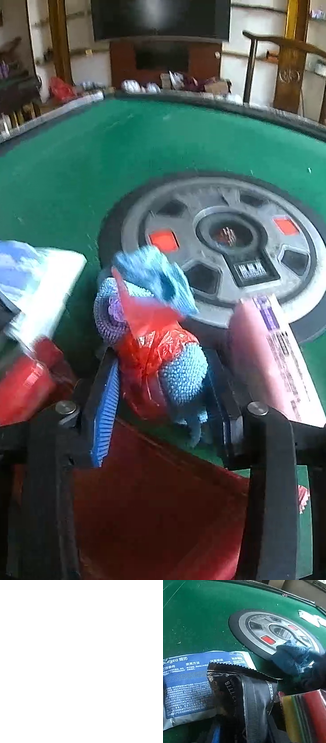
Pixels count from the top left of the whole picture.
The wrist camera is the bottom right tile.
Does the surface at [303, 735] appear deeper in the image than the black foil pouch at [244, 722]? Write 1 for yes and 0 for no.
1
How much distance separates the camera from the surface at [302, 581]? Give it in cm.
176.8
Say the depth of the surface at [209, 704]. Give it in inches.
4.6
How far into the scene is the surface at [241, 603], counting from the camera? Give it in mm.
374
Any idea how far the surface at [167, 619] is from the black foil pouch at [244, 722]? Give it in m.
0.237
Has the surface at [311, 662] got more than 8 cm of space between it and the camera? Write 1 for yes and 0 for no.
1
